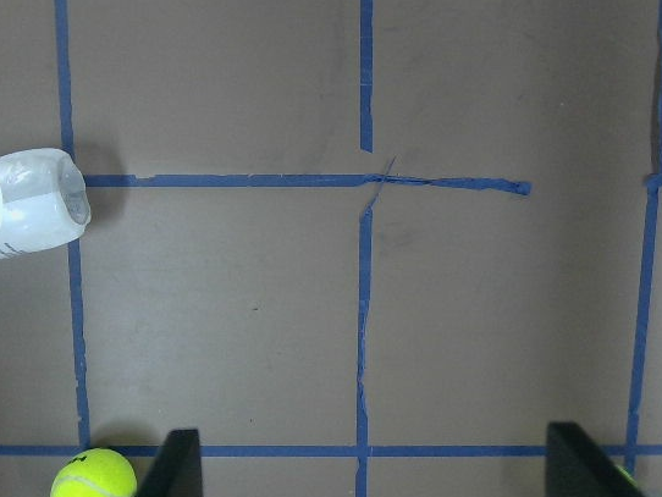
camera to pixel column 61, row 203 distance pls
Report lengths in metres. 0.409 metres.
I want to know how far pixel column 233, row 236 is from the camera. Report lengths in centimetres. Close to 47.0 centimetres.
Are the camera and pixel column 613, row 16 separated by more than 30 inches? No.
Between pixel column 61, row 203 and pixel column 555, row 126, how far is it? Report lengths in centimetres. My estimate is 38.6 centimetres.
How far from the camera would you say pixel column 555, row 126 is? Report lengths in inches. Close to 18.0 inches.
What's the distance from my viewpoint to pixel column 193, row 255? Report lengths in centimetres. The depth is 47.3 centimetres.
